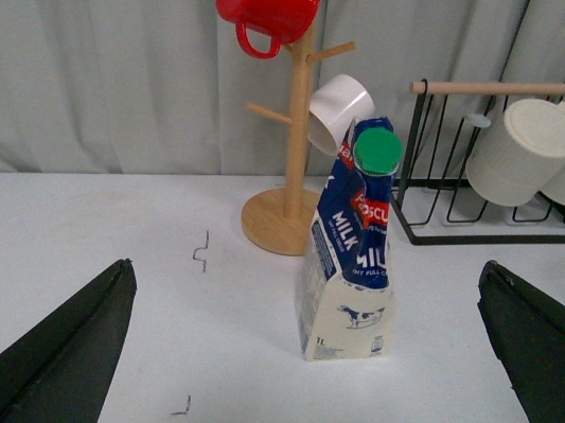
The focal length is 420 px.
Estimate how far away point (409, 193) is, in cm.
59.4
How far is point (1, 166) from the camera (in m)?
0.619
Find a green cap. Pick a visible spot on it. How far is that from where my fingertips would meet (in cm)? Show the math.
Where the fingertips would meet: pixel (297, 264), depth ~ 10.2 cm
Green cap: pixel (377, 146), depth ~ 28.0 cm
Ahead = object depth - fingertip depth = 28.0 - 10.2 = 17.8 cm
Right of the fingertips ~ 6.9 cm
Down from the fingertips ~ -4.0 cm
Straight-line distance = sqrt(ahead**2 + right**2 + down**2) = sqrt(17.8**2 + 6.9**2 + (-4.0)**2) = 19.5 cm
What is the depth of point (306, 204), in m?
0.548
